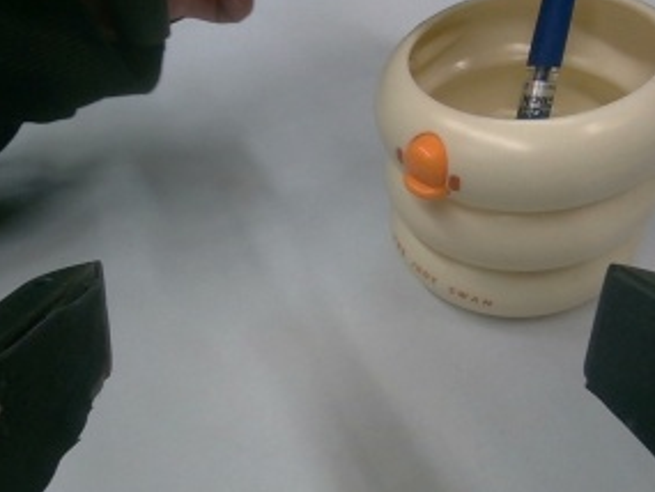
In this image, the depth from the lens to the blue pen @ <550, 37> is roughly 18.5cm.
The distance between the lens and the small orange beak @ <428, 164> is 15.9cm.
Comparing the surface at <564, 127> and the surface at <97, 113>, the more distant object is the surface at <97, 113>.
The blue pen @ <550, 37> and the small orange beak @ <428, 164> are 7.3cm apart.
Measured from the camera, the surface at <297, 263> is 26.0cm away.
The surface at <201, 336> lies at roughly 24.2cm from the camera.
